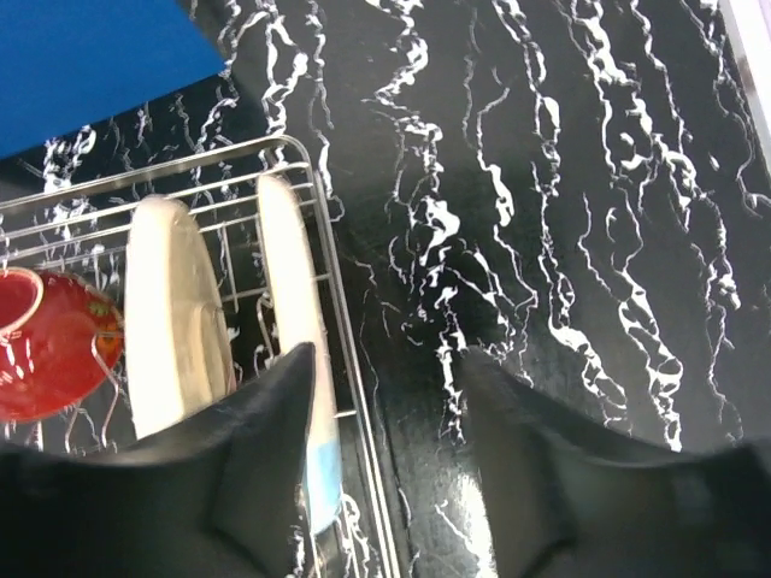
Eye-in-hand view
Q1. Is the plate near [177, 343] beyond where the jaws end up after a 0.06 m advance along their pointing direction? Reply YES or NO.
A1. NO

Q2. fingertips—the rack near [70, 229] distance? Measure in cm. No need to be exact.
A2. about 42 cm

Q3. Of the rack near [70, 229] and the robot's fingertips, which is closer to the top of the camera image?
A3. the rack near [70, 229]

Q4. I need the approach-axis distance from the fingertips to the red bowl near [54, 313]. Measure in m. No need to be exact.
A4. about 0.12 m

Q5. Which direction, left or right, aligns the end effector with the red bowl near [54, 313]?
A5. left

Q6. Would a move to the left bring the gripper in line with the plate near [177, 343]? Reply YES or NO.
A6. YES

